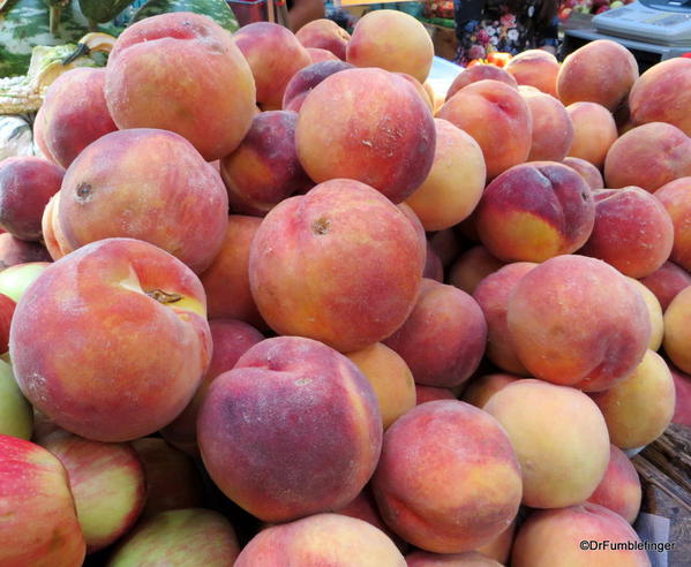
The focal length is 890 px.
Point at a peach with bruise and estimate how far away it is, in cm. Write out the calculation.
Location: (127, 331)
Endpoints: (46, 414), (180, 262)
Size in pixels = √((180 − 46)² + (414 − 262)²) = 203 px
Real size ≈ 7.6 cm
Depth = focal length × real size / size in pixels = 890 × 7.6 / 203 = 33.3 cm
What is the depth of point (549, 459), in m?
0.418
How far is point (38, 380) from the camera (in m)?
0.333
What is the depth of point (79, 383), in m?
0.328
